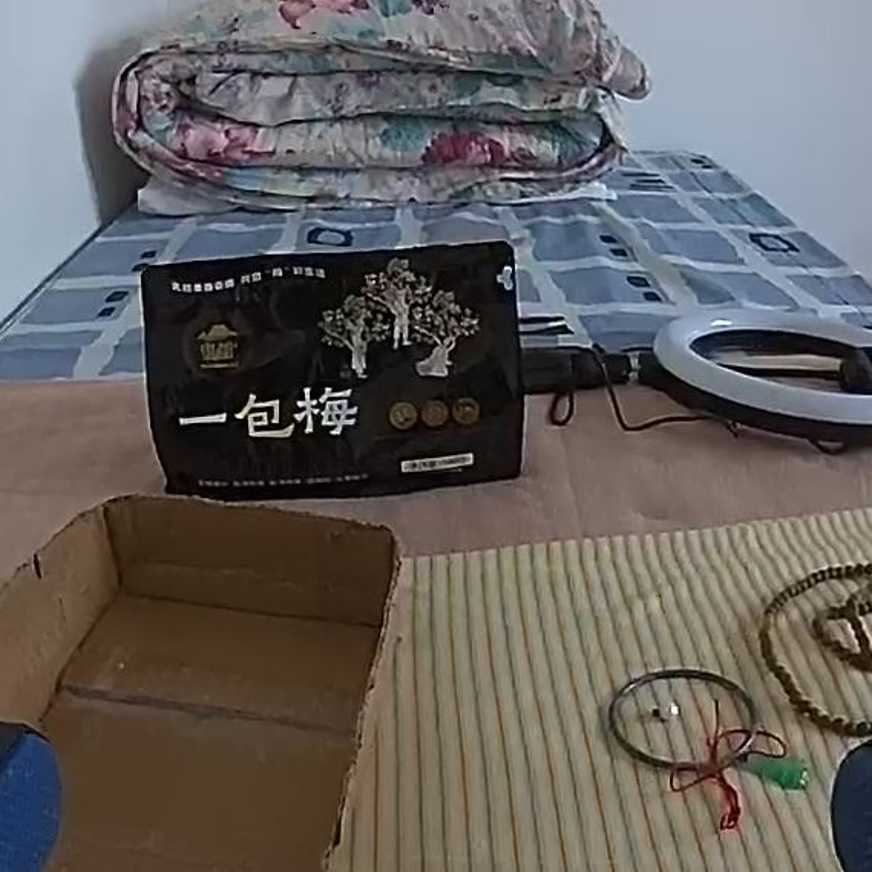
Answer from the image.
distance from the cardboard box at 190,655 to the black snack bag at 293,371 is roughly 204 mm
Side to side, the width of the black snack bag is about 152 mm.
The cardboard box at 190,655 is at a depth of 452 mm.
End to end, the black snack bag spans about 233 mm.
